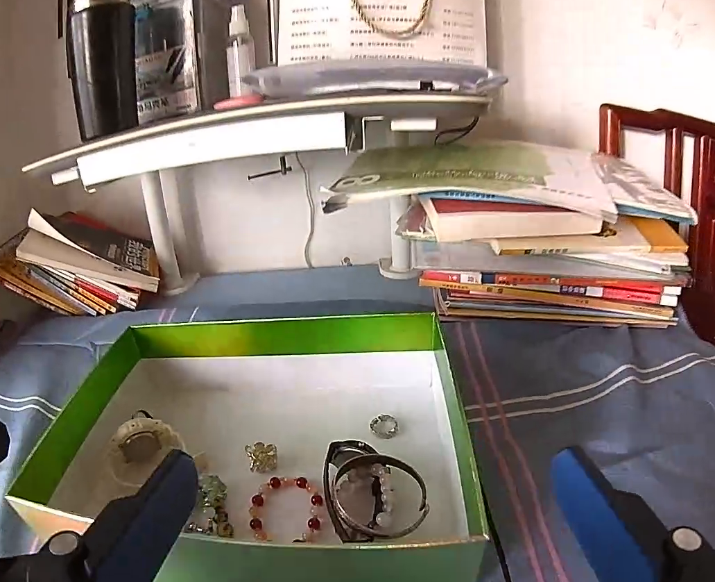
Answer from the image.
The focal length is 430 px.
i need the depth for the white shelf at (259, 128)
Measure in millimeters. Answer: 307
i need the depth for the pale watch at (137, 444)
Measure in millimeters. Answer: 278
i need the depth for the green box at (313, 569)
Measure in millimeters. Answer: 163
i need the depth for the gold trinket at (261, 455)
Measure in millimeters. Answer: 280
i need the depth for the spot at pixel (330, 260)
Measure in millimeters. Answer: 665
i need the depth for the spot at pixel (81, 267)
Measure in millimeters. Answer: 481
